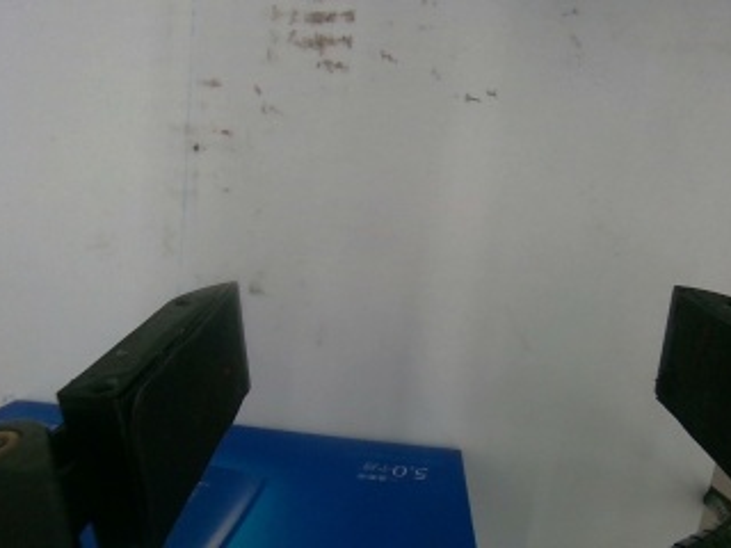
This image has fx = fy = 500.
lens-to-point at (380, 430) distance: 268 mm
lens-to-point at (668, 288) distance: 242 mm
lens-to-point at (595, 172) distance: 236 mm
